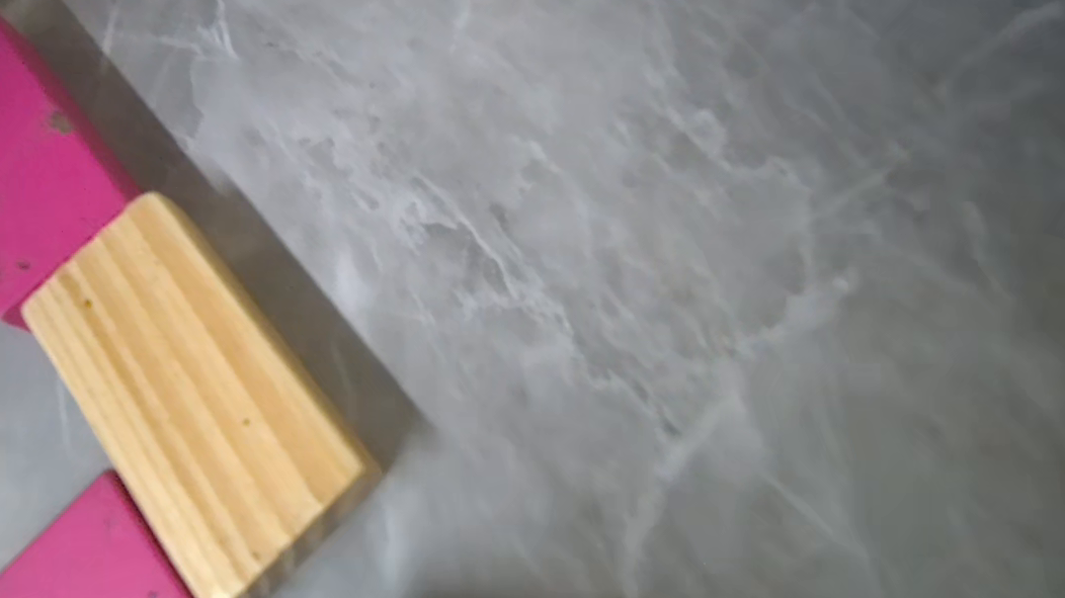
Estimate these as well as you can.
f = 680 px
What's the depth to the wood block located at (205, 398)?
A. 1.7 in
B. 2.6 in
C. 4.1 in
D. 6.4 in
C
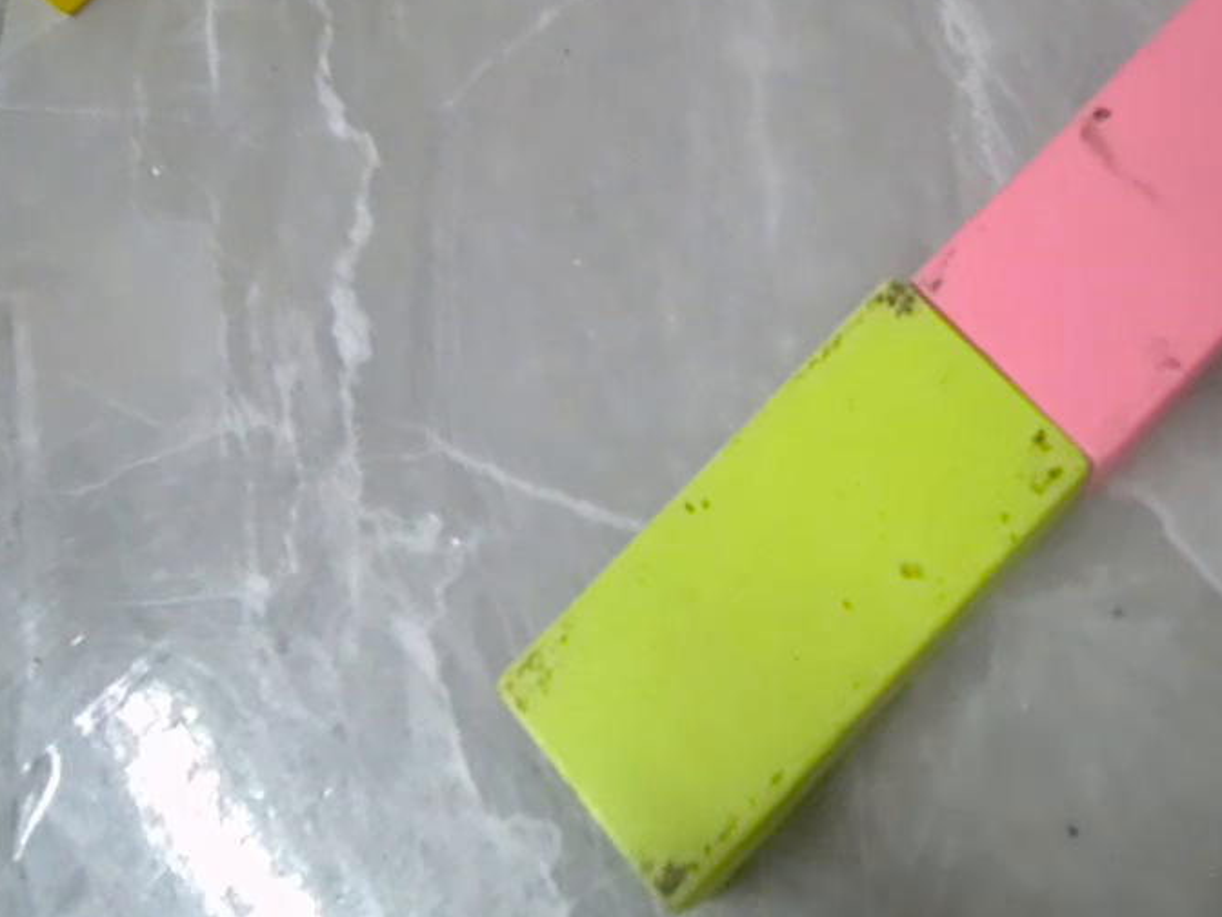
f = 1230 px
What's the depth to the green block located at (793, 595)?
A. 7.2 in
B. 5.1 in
B
